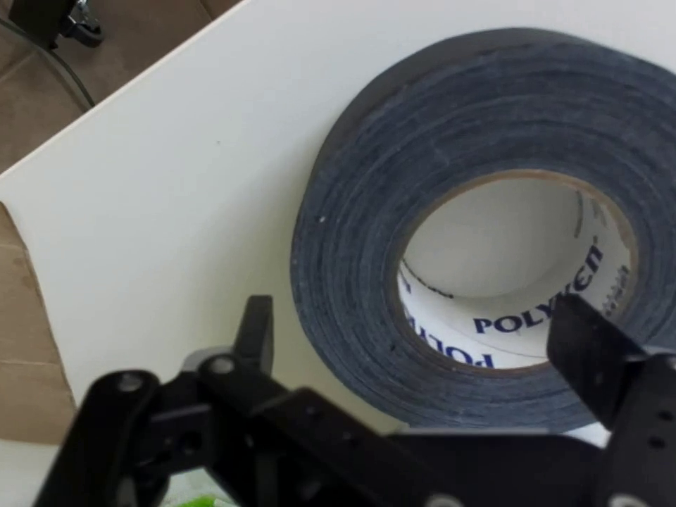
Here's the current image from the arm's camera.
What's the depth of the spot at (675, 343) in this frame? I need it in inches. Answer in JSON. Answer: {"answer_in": 7.4}
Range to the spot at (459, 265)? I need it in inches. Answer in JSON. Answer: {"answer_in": 9.2}
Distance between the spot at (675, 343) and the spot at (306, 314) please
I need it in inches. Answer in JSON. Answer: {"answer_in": 5.1}
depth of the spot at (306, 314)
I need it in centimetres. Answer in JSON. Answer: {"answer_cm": 19.3}
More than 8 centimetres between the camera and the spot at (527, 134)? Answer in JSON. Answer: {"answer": true}
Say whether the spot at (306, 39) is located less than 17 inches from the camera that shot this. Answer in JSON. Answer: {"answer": true}
